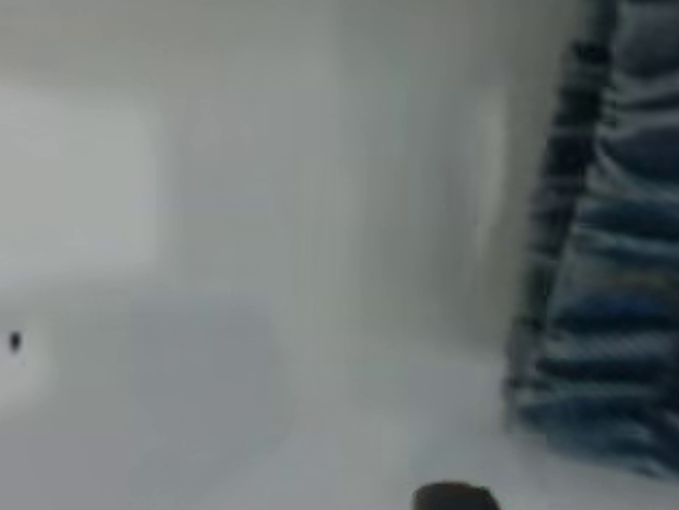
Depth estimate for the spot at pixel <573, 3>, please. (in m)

0.208 metres.

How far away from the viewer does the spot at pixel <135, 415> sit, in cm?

19.6 centimetres.

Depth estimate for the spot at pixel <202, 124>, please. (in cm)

20.1 centimetres.

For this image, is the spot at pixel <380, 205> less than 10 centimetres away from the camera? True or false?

False.

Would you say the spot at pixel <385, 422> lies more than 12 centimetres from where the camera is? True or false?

True.

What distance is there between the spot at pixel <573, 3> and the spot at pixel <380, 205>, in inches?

1.7 inches.

